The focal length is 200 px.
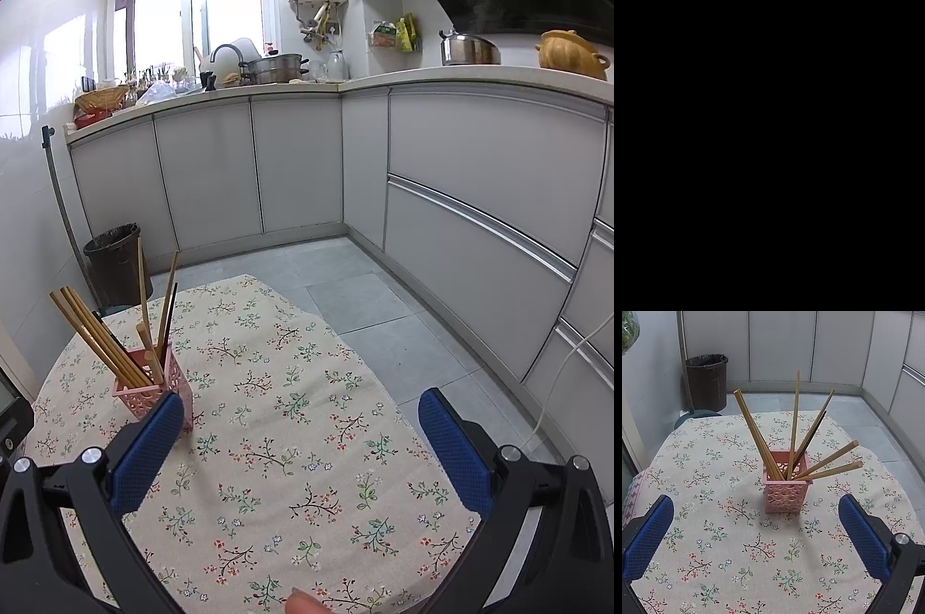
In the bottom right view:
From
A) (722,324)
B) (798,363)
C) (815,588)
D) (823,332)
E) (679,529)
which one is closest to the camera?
(815,588)

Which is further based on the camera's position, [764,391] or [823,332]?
[764,391]

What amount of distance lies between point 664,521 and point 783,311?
123.1 centimetres

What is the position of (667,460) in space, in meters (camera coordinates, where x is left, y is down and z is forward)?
(0.263, 0.001, 0.454)

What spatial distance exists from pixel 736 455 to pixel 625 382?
0.464 m

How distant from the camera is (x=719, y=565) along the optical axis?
297mm

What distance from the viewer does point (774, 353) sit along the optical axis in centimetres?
112.4

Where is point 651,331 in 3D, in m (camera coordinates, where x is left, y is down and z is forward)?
(0.504, -0.538, 0.601)

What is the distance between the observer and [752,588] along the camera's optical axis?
10.82 inches

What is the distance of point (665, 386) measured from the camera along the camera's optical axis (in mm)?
827

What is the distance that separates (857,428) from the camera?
1078mm

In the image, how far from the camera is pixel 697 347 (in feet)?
3.394

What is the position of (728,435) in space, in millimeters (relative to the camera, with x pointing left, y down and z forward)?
(120, -73, 529)

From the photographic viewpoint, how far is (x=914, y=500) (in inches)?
28.19

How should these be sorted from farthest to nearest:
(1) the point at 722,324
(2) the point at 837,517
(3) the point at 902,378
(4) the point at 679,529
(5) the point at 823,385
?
(5) the point at 823,385, (1) the point at 722,324, (3) the point at 902,378, (2) the point at 837,517, (4) the point at 679,529

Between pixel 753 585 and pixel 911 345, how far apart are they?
113.8 centimetres

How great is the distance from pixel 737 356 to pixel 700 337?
0.266 m

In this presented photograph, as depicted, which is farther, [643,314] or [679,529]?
[643,314]

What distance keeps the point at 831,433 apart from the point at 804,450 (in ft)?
0.805

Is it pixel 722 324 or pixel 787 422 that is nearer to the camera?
pixel 787 422

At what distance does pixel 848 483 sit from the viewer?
0.440m

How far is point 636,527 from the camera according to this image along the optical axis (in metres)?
0.073

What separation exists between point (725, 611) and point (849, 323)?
1431 millimetres
